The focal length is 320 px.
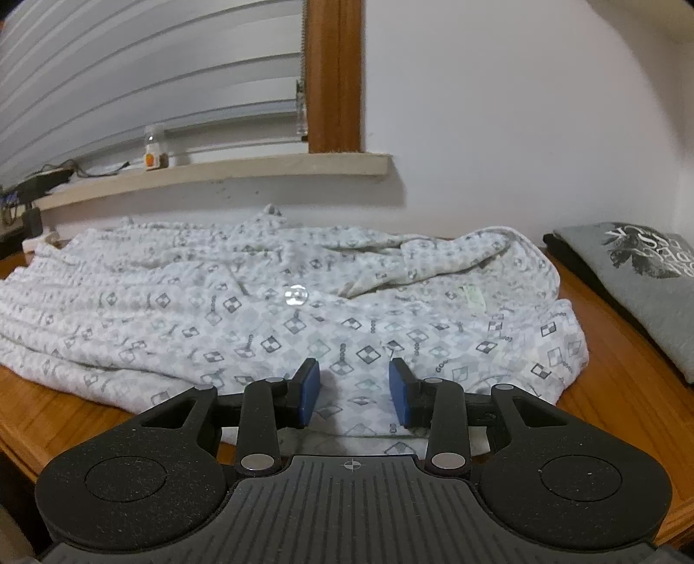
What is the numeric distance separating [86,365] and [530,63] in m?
0.584

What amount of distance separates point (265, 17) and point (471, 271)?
1.732 ft

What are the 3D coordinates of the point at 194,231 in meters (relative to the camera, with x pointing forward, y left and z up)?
(0.444, 0.243, 0.090)

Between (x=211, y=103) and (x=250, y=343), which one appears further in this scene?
(x=211, y=103)

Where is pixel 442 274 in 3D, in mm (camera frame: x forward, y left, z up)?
(306, -84, 15)

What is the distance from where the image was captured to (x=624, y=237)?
1.044 feet

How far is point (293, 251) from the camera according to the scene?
1.021ft

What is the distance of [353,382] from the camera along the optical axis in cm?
14.9

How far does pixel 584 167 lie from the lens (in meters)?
0.374

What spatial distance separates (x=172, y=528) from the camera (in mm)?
34

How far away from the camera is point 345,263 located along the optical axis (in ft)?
1.077

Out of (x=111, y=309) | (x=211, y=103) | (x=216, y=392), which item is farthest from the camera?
(x=211, y=103)

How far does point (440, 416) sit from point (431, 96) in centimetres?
42.1

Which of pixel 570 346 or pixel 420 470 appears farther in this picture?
pixel 570 346

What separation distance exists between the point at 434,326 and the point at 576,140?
40.2cm

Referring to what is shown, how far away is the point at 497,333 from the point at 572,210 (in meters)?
0.360

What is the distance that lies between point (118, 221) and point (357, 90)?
0.501 meters

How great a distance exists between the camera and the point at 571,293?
0.928ft

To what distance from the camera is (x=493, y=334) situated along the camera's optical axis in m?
0.185

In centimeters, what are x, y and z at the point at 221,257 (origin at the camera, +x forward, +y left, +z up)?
(31.9, 14.0, 3.5)

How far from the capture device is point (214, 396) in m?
0.082

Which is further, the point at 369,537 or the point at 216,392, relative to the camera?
the point at 216,392

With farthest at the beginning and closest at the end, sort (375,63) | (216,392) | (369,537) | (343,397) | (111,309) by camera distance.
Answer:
1. (375,63)
2. (111,309)
3. (343,397)
4. (216,392)
5. (369,537)
